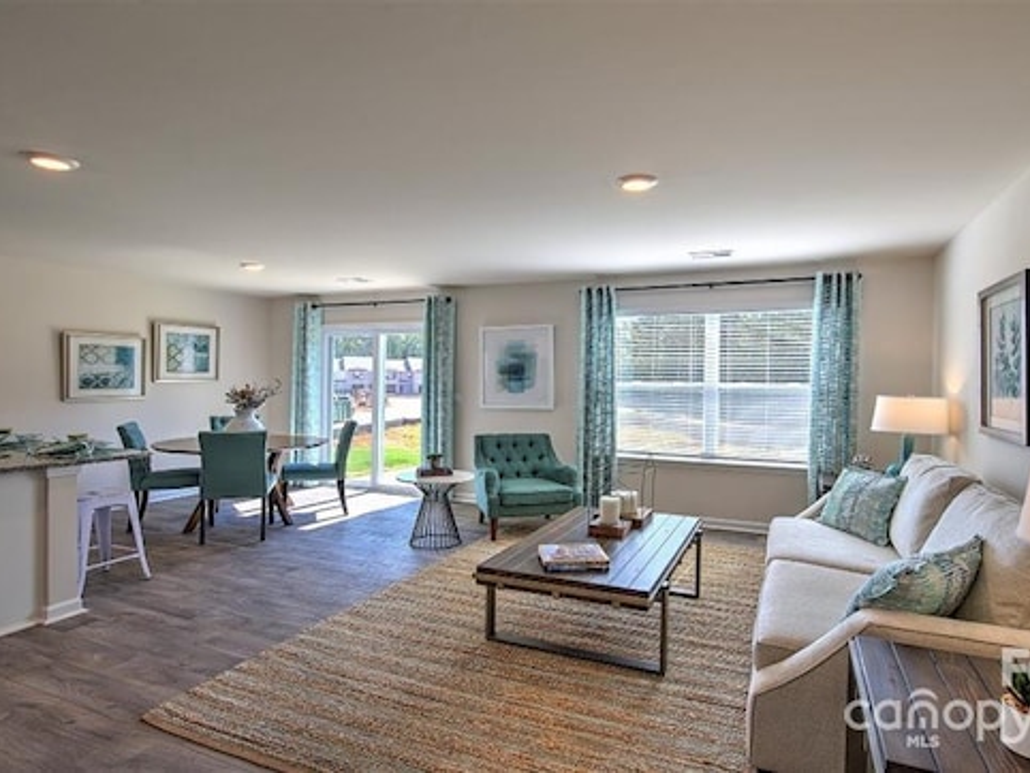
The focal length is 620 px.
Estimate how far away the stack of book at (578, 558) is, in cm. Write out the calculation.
Opposite edges: (538, 557), (609, 557)
Physical size ≈ 33.5 cm
Size in the image = 609 - 538 = 71 px
Distance = focal length × physical size / size in the image = 620 × 33.5 / 71 = 292.5 cm
